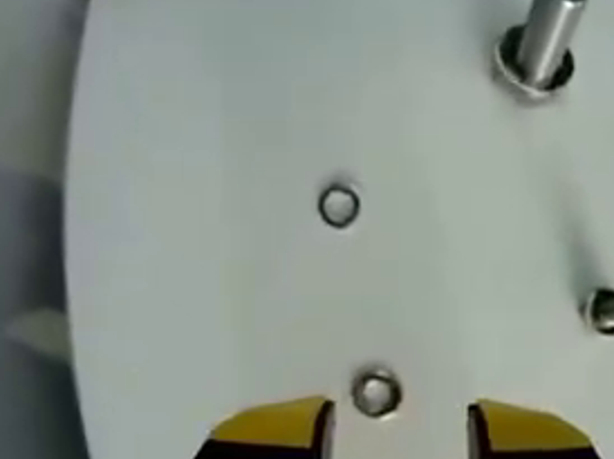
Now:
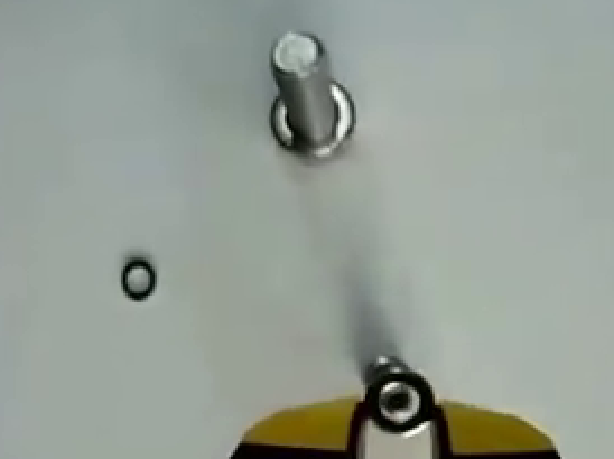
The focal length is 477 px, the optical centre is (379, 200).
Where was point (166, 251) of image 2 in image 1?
[370, 179]
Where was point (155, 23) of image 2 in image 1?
out of view
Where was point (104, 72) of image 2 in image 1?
[289, 4]
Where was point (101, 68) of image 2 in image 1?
[286, 0]
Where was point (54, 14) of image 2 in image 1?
out of view
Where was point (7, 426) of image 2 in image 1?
[138, 373]
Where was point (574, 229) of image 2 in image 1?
out of view
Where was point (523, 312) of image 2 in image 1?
out of view
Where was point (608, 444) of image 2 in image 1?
out of view
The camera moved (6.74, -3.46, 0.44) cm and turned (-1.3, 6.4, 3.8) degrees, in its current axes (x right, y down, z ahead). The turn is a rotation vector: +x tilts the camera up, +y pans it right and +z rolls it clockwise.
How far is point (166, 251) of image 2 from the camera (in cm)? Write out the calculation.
In image 1: (370, 179)
Lens distortion: too large to triangulate
Depth by eye ≈ 19.2 cm
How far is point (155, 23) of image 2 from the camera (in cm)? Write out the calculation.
In image 1: out of view, so can't triangulate
Depth by eye ≈ 22.5 cm
